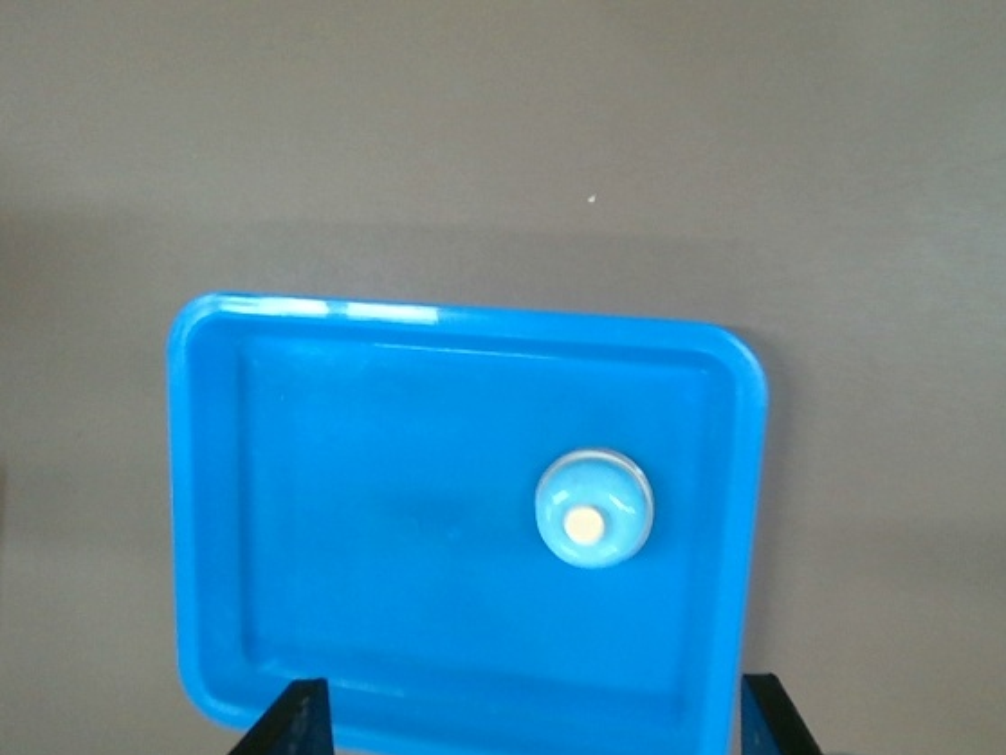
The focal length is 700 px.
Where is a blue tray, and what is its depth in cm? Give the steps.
Pixel: (366, 449)
Endpoints: (173, 504), (746, 570)
Span in the image = √((746 - 173)² + (570 - 504)²) = 577 px
Real span ≈ 32.8 cm
Depth = focal length × real span / span in the image = 700 × 32.8 / 577 = 39.8 cm
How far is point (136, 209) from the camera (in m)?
0.42
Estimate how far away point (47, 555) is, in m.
0.47
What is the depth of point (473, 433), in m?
0.40
